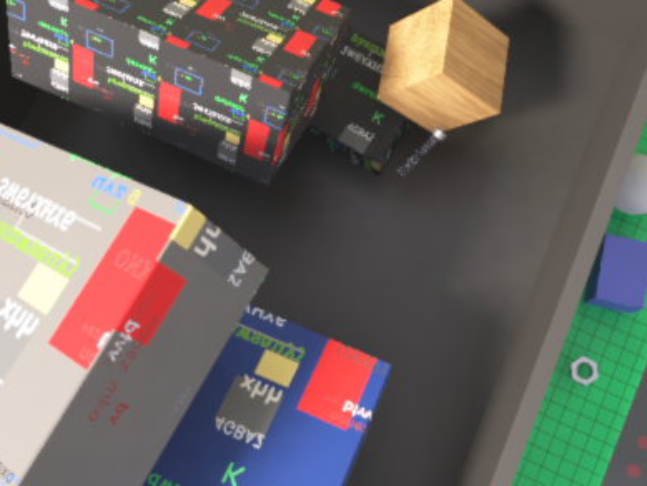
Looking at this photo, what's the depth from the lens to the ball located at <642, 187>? 47.5cm.
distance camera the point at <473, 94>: 44.3cm.
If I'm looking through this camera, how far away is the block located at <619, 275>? 47.5cm.
